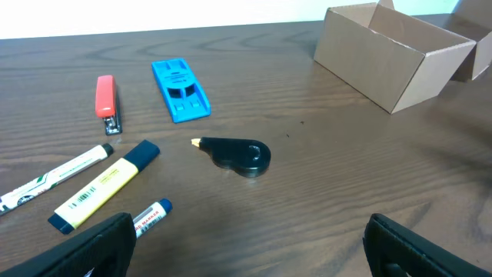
Suppose someone nudged the blue package farther from the gripper. In the camera's view, would it shift right or left?
left
Assuming grippers parked at each side edge of the image and the closer one picks things up, will the left gripper pick up the box at pixel x=397, y=57?
no
If a vertical line through the gripper splits the frame and I delete the piece holding the blue package, is it the left or right piece that gets deleted?
left
